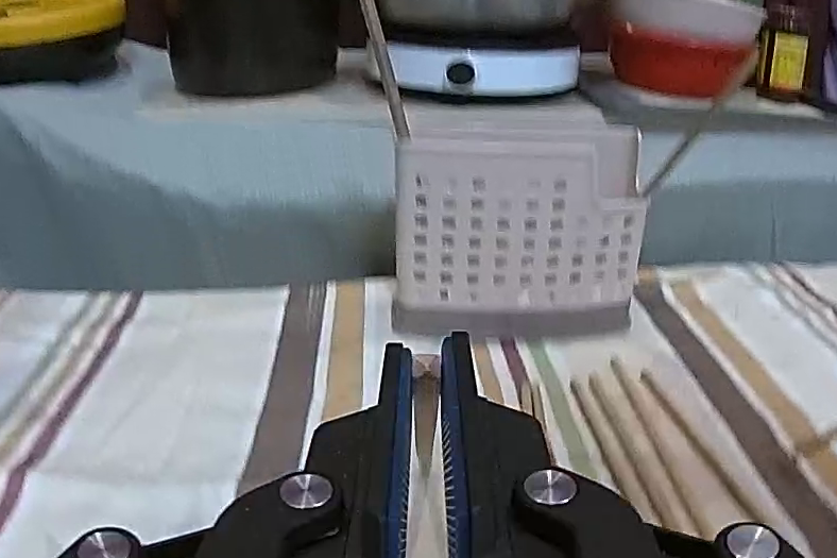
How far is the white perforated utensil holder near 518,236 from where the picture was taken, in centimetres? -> 45 cm
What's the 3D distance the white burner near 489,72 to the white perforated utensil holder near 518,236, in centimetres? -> 26 cm
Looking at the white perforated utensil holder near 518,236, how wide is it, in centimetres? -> 18 cm
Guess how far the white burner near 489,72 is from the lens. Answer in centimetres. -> 65 cm
